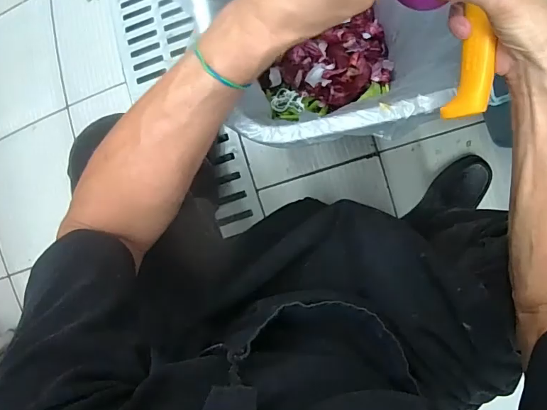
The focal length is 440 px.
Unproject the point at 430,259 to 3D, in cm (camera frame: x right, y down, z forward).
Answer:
(17.5, 6.3, 46.6)

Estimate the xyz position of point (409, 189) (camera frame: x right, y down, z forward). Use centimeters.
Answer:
(27.7, -3.2, 86.1)

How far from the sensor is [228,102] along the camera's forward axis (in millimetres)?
314

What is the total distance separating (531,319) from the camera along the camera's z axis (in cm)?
32.5

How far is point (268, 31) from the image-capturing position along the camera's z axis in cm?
27.5

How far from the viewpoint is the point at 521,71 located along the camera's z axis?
275 mm

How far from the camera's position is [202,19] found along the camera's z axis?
0.356 m

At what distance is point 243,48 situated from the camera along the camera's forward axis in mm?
282

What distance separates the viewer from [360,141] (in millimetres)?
852

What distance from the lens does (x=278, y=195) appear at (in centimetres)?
87.9

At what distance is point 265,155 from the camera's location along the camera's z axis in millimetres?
869
